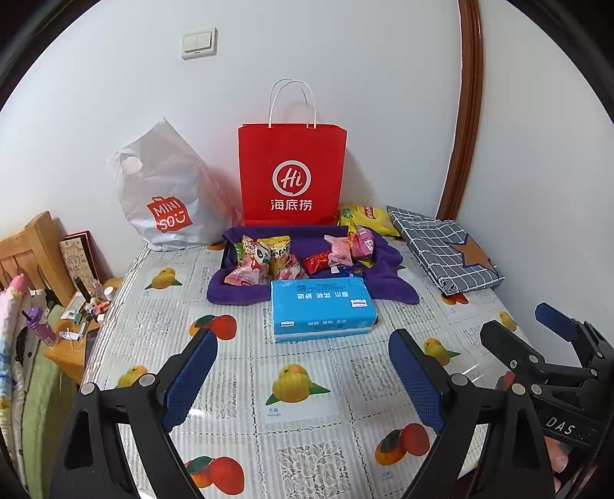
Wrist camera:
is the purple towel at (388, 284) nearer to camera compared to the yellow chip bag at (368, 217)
Yes.
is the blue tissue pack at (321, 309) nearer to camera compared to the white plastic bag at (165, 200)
Yes.
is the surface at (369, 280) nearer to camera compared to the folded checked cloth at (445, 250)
Yes.
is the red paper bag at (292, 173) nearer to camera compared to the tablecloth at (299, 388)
No.
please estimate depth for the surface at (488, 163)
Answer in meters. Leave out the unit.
0.504
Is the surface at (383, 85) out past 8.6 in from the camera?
Yes.
